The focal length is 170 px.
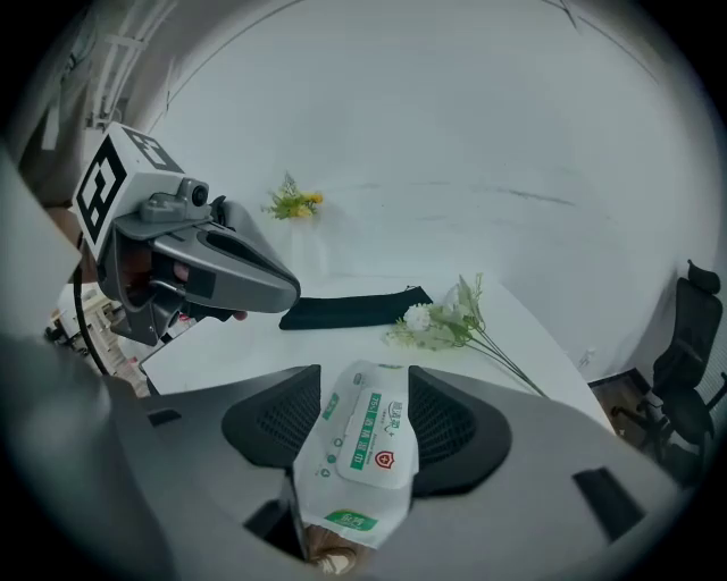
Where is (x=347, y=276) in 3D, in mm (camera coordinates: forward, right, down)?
(631, -63, -39)

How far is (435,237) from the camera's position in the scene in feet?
1.656

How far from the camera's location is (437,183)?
434mm

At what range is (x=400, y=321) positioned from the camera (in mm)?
300

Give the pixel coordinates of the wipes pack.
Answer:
(367, 437)

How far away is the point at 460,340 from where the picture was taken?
0.261 meters

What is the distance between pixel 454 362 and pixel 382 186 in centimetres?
49.3

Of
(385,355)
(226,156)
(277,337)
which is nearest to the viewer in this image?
(385,355)

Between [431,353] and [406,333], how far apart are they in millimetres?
57

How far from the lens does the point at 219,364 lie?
265 millimetres

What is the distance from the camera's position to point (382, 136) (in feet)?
1.337

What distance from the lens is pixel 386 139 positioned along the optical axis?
408mm

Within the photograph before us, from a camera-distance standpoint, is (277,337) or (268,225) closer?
(277,337)

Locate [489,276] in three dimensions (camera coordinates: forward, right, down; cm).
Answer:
(50.9, 42.6, -3.6)

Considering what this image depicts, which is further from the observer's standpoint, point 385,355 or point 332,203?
point 332,203

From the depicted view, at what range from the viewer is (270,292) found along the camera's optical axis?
0.107 m

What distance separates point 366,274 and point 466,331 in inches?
16.06

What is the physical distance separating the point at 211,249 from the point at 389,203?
49.7 centimetres
